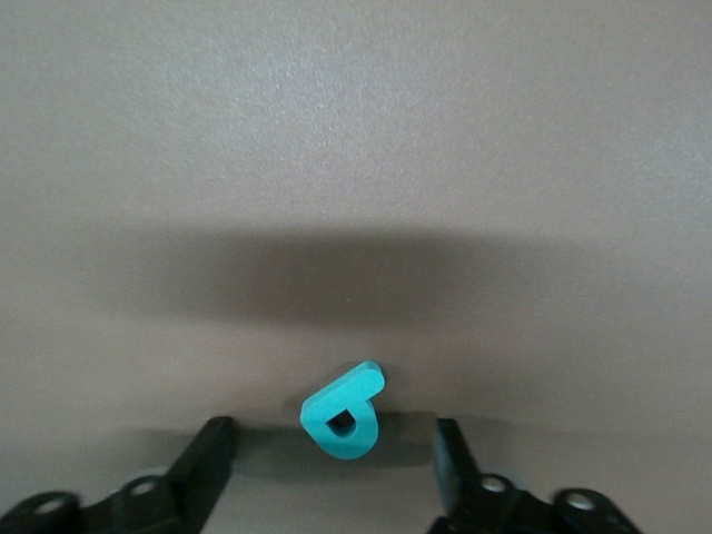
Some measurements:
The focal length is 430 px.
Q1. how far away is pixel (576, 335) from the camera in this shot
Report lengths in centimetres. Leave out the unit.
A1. 15.0

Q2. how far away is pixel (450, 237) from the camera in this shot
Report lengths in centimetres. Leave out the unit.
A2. 14.1

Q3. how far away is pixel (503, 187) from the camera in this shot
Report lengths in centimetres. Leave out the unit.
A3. 13.9

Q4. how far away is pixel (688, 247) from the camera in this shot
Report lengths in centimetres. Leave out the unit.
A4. 14.6

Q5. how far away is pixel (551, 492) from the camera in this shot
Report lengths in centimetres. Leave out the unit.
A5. 16.3

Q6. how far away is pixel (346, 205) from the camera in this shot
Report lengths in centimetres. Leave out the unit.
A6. 13.8

